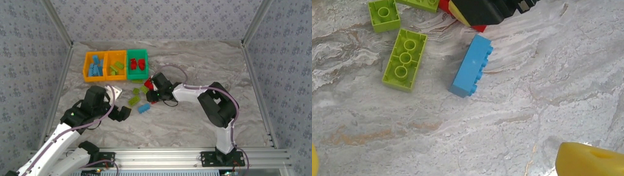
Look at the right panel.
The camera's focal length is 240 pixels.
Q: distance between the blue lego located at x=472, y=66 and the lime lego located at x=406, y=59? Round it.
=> ~0.07m
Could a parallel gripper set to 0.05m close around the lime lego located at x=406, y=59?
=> yes
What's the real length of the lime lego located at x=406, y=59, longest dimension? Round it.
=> ~0.07m
